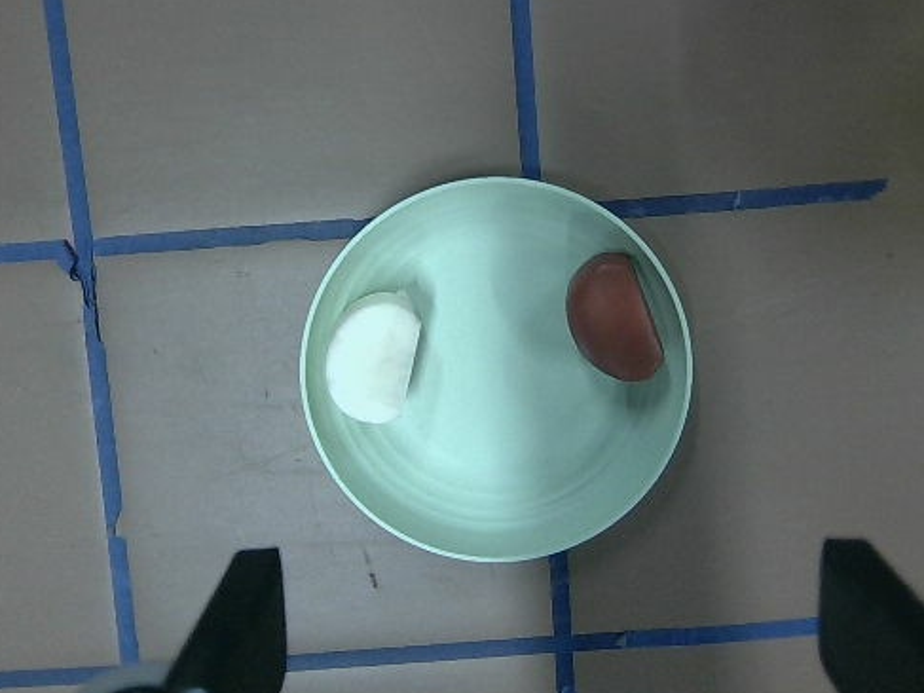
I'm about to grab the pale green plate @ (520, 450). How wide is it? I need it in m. 0.199
